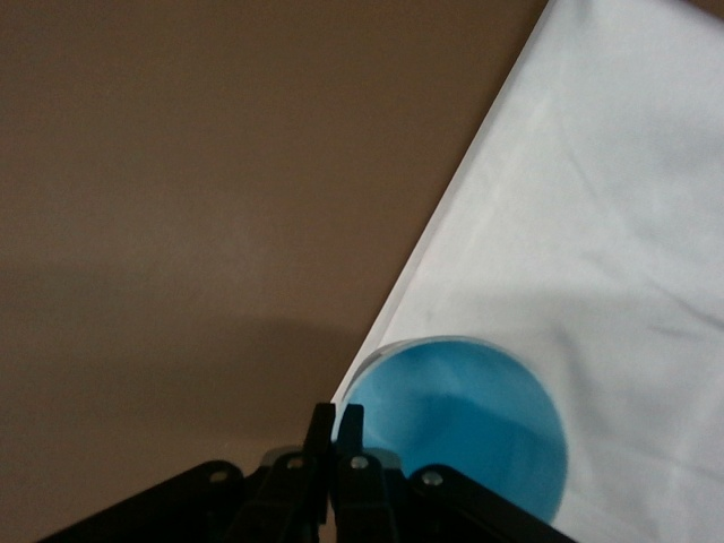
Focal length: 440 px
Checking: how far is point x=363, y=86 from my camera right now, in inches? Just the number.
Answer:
10.9
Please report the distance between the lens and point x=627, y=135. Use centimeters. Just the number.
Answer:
27.3
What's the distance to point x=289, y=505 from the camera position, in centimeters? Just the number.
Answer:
9.4
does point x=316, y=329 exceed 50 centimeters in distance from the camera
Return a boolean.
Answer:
False
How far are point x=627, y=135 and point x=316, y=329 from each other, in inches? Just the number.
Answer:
9.1
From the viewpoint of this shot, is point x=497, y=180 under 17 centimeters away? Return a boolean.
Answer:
False
